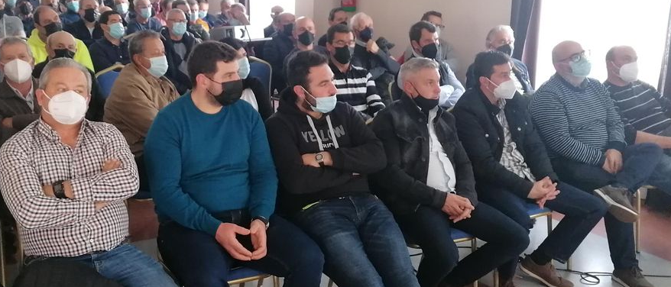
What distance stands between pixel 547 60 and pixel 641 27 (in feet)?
3.32

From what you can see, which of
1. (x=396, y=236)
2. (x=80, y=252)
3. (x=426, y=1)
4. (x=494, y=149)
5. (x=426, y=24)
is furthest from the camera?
(x=426, y=1)

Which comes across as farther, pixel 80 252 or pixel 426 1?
pixel 426 1

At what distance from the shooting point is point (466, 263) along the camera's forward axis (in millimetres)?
3165

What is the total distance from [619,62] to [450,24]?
2.84 meters

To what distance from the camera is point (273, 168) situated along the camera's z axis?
2745 mm

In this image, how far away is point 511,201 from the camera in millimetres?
3327

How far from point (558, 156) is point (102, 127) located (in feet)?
8.08

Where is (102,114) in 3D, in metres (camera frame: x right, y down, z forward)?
(-1.28, -0.16, 3.73)

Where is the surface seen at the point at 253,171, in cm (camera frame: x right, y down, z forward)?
(-33, 11, 273)

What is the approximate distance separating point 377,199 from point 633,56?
2.04m

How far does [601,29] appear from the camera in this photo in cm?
565

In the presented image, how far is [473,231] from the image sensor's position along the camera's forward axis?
10.2 feet

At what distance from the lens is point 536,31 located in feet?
20.0

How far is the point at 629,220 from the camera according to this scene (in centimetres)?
347

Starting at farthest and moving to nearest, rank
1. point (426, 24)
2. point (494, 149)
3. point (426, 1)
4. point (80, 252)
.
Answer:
point (426, 1) → point (426, 24) → point (494, 149) → point (80, 252)

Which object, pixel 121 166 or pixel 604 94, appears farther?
pixel 604 94

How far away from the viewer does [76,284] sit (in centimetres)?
208

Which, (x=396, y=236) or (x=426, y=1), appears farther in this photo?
(x=426, y=1)

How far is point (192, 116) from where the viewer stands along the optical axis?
8.57 ft

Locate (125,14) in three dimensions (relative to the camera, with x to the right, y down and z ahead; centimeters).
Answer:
(-287, -177, 928)

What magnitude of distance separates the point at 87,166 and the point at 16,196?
27 cm

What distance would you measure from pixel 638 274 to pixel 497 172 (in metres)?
0.95
